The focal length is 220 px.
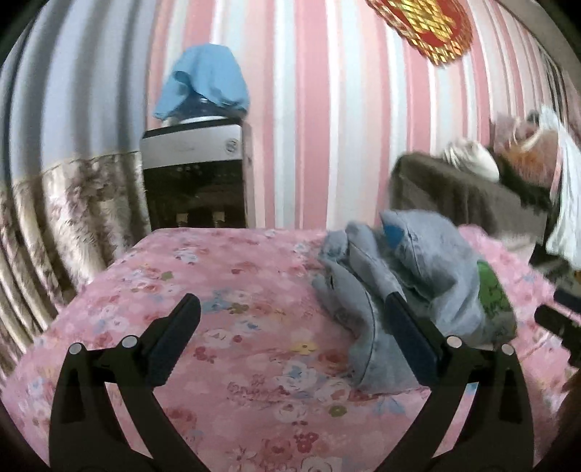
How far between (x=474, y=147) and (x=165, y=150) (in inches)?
43.44

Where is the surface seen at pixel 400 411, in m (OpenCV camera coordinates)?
(0.101, 0.164, 0.138)

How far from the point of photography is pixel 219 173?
2.038 ft

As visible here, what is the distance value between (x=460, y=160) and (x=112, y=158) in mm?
1279

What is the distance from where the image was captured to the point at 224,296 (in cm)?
31.6

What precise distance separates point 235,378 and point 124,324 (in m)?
0.183

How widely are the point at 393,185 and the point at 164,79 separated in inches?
46.58

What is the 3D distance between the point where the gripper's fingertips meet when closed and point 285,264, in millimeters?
274

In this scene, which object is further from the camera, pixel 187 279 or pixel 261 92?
pixel 261 92

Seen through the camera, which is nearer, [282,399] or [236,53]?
[282,399]

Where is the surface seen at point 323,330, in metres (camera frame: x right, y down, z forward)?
(0.040, 0.118, 0.253)

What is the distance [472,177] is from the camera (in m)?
0.598

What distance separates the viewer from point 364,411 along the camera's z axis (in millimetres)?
147

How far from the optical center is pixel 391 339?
17.0 centimetres

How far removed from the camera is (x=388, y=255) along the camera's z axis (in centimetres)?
29.2

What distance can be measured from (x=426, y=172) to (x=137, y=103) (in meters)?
1.218

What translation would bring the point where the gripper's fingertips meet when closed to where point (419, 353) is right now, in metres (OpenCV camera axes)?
(0.050, 0.012, -0.064)

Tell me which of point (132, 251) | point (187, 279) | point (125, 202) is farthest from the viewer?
point (125, 202)

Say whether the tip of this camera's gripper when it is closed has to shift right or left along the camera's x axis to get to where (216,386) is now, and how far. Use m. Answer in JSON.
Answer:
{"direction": "left", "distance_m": 0.073}

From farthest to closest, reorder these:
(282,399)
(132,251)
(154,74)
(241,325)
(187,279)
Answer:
1. (154,74)
2. (132,251)
3. (187,279)
4. (241,325)
5. (282,399)

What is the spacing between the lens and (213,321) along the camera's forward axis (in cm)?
26.5

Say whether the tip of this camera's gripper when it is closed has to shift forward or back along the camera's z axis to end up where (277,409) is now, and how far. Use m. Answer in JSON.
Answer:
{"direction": "forward", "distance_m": 0.025}

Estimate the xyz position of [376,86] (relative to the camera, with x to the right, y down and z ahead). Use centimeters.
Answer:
(37.7, -64.1, 78.3)

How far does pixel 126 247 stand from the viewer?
0.625 m

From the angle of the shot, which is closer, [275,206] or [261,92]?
[261,92]

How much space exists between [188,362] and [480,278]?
14.03 inches

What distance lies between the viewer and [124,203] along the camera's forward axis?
0.624 meters
